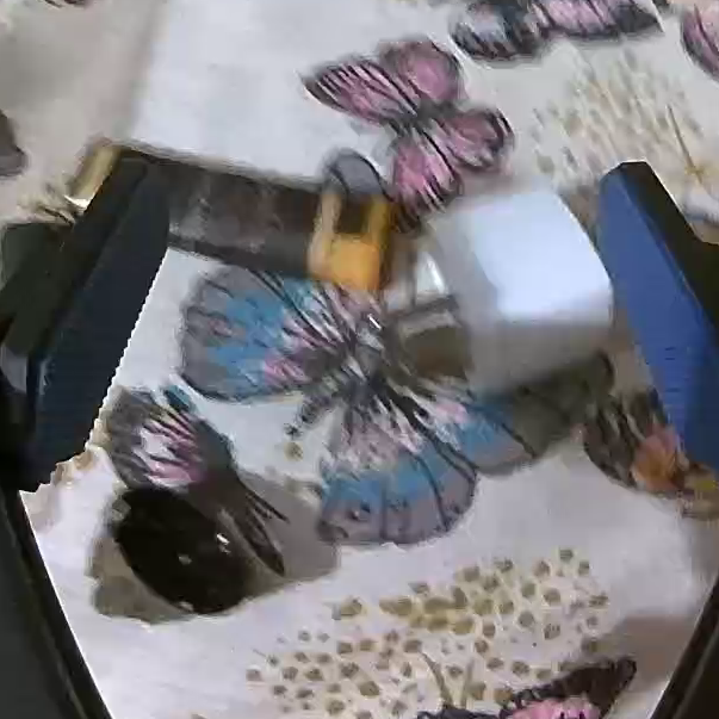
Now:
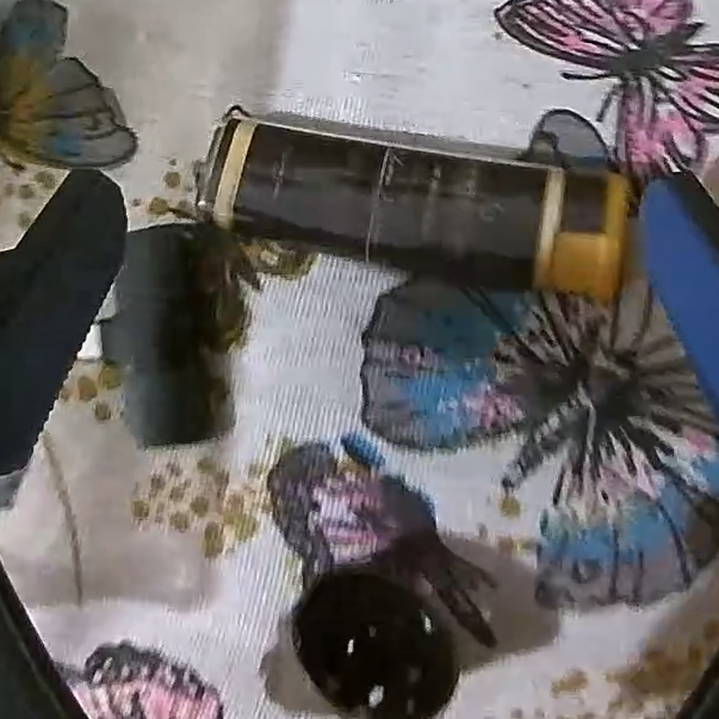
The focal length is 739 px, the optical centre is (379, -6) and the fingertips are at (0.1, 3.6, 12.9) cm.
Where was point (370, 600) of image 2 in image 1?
[180, 525]
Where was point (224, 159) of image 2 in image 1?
[90, 175]
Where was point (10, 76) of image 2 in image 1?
out of view
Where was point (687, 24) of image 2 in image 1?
[455, 93]
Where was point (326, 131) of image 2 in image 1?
[168, 157]
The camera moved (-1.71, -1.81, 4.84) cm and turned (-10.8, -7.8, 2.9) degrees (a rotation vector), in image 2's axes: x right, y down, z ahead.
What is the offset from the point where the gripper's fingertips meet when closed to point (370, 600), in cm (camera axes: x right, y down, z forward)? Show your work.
Same point in image 1: (180, 525)
Lens distortion: too large to triangulate
Estimated depth ≈ 9.6 cm
Right of the camera ≈ -0.2 cm
Down from the camera ≈ 10.5 cm
Offset = (right, down, depth) - fingertips = (-0.2, 10.5, 9.6) - (0.1, 3.6, 12.9) = (-0.3, 6.9, -3.3) cm
Between the fingers? no
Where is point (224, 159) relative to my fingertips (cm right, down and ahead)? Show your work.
Same point in image 1: (90, 175)
Lens distortion: too large to triangulate
Estimated depth ≈ 13.8 cm
Right of the camera ≈ -3.0 cm
Down from the camera ≈ 3.2 cm
Offset = (right, down, depth) - fingertips = (-3.0, 3.2, 13.8) - (0.1, 3.6, 12.9) = (-3.1, -0.4, 0.9) cm
Between the fingers? maybe
